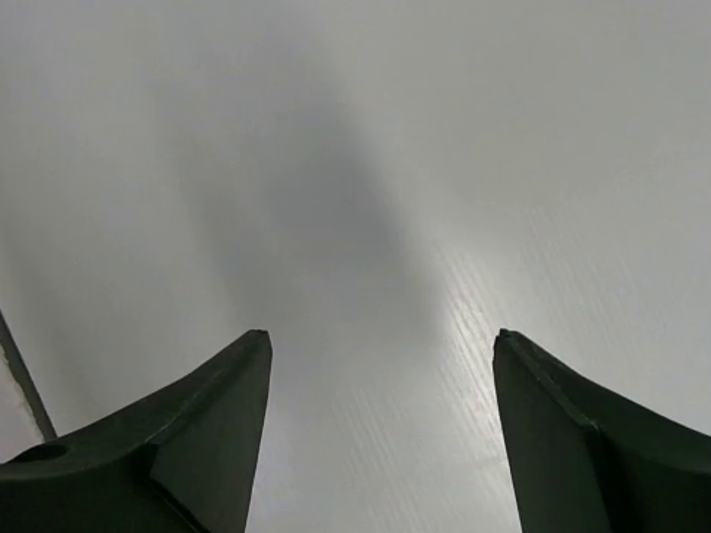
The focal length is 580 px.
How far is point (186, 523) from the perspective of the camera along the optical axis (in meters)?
0.089

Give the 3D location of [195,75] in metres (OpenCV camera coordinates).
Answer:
(-0.099, -0.119, 0.362)

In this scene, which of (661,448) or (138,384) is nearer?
(661,448)

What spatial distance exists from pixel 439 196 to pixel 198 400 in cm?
27.2

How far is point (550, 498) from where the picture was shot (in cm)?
10.0

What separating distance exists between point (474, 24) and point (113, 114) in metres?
0.231

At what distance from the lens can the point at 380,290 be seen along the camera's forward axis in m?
0.353

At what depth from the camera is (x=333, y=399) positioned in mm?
355

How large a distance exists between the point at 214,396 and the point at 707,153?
1.140 feet

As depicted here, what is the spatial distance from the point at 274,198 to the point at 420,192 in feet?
0.292

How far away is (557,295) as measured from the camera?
0.344m

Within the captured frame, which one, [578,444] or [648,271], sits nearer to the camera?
[578,444]

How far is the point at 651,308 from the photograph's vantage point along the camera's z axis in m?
0.339

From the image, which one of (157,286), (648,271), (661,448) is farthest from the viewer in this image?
(157,286)

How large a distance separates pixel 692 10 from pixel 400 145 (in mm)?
198

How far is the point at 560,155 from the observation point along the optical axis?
0.344 meters

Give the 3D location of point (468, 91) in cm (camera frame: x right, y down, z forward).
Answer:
(6.9, -10.7, 34.8)

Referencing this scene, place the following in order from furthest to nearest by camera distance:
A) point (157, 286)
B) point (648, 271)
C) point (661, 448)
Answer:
point (157, 286) > point (648, 271) > point (661, 448)

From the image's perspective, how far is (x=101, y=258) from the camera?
1.204ft

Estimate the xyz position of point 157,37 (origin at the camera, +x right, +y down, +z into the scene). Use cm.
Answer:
(-12.3, -14.3, 36.4)

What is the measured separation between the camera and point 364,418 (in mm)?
354

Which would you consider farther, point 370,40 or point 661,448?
point 370,40

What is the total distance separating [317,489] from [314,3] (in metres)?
0.300
